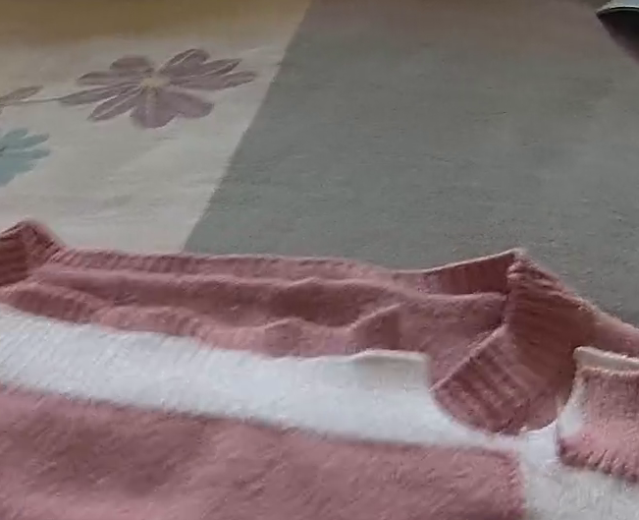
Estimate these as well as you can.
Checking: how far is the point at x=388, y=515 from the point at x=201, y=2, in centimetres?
44.5 cm.
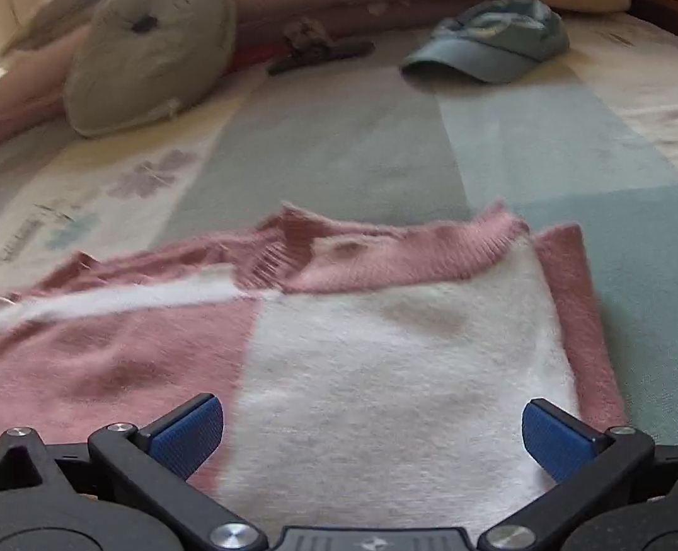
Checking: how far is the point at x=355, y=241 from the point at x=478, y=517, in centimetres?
16.7 cm.
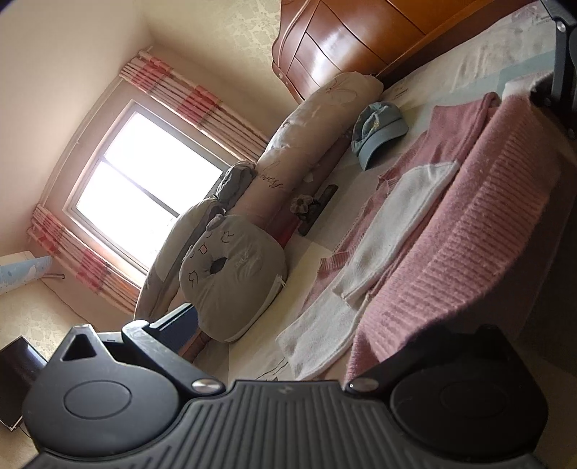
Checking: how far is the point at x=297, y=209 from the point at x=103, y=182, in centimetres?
256.5 cm.
